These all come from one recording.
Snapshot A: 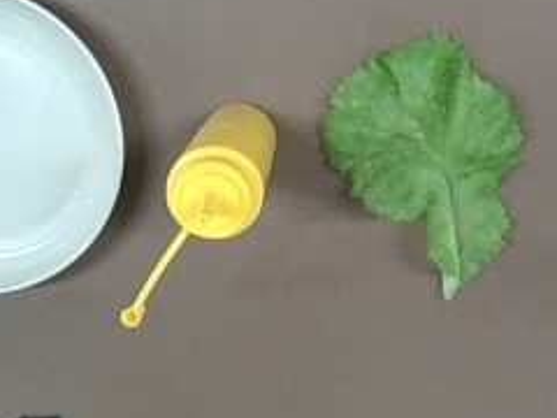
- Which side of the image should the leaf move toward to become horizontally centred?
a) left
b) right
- a) left
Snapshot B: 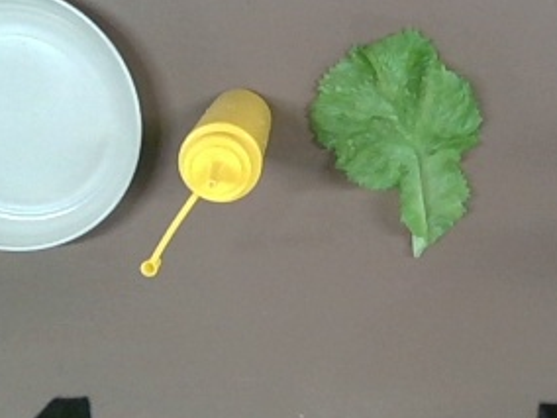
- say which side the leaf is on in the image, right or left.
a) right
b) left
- a) right
